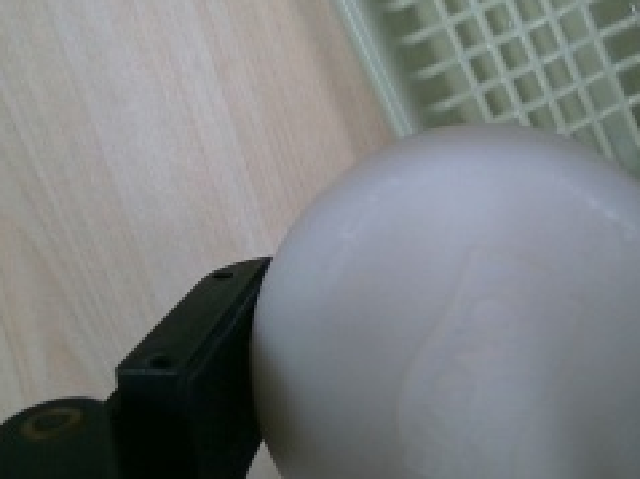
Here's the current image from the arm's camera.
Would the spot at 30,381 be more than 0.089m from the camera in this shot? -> Yes.
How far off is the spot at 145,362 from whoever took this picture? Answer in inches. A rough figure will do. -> 3in from the camera.
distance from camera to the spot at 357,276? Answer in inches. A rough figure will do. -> Looks like 3in.
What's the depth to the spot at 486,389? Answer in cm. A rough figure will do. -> Estimated at 7cm.
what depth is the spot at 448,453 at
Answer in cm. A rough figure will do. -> Approximately 7cm.
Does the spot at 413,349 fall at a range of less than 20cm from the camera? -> Yes.
